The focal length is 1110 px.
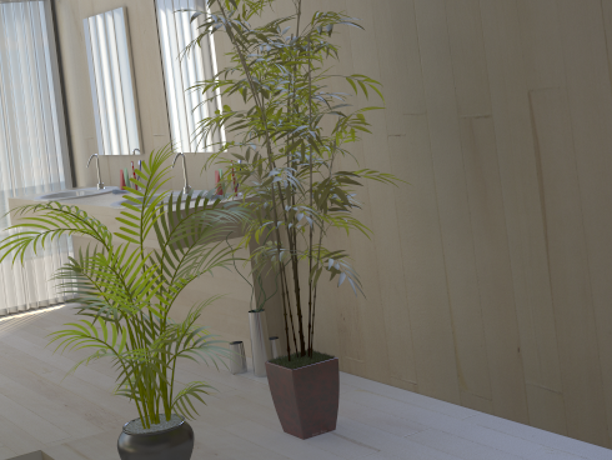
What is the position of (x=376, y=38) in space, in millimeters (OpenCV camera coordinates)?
(281, -761, 4351)

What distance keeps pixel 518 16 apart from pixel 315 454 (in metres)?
1.66

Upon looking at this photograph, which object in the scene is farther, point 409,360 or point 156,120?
point 156,120

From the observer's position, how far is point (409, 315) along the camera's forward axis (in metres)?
4.50

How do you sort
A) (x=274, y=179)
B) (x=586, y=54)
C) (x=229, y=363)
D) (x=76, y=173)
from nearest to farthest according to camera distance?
(x=586, y=54)
(x=274, y=179)
(x=229, y=363)
(x=76, y=173)

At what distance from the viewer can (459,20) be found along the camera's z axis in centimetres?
392

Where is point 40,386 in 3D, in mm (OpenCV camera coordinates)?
(-1259, 736, 5339)

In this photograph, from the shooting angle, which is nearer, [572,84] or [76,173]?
[572,84]

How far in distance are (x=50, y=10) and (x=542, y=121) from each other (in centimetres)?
444

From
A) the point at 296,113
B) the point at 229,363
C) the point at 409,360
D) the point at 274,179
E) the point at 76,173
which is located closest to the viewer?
the point at 274,179

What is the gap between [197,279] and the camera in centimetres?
579

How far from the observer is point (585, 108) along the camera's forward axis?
350 centimetres

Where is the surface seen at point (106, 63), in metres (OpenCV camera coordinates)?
(-1.22, -1.01, 6.66)

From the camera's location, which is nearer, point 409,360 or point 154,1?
point 409,360

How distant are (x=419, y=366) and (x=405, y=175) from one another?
0.77 m

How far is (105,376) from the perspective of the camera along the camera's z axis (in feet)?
17.7

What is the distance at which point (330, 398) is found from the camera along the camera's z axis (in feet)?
13.6

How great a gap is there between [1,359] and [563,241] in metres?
3.47

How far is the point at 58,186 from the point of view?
24.0 ft

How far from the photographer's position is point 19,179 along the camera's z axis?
7.18 meters

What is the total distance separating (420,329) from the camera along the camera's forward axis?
4453mm

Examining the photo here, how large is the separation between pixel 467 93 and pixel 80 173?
4026mm

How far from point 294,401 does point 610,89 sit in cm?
159
